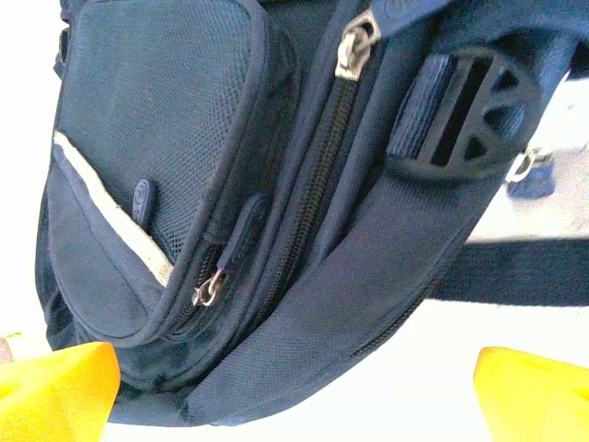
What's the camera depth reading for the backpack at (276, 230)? Looks like 120 mm.
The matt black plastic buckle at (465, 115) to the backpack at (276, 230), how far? About 64 mm.
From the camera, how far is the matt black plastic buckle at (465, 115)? Roughly 84 mm.
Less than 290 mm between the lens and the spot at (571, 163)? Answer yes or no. yes
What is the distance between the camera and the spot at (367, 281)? Close to 102 mm.
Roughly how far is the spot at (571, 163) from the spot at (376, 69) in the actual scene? The distance is about 77 mm.
